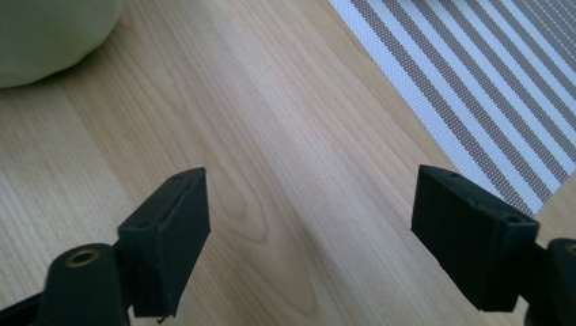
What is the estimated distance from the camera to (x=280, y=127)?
0.482 ft

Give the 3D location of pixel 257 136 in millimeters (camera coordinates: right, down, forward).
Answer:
(-14, -13, 142)

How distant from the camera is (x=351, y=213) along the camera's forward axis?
14.2 centimetres

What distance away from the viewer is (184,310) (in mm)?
113

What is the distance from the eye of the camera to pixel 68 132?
122 millimetres

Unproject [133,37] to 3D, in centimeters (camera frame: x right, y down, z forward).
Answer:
(-7.4, -6.1, 14.2)

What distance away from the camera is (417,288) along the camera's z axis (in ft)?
0.46

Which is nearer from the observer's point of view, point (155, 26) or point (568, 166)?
point (155, 26)

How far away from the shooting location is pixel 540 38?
224mm

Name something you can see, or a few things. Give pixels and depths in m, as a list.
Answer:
- pale green bowl wall (46, 34): 0.100 m

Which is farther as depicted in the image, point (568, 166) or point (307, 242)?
point (568, 166)

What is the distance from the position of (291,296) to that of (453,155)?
11.9cm

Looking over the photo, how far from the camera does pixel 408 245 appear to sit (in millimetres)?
144

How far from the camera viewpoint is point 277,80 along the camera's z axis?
0.15 m

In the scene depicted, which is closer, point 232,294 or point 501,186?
point 232,294

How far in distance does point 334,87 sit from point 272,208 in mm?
76

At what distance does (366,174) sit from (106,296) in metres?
0.12

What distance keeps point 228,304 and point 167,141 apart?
74 mm
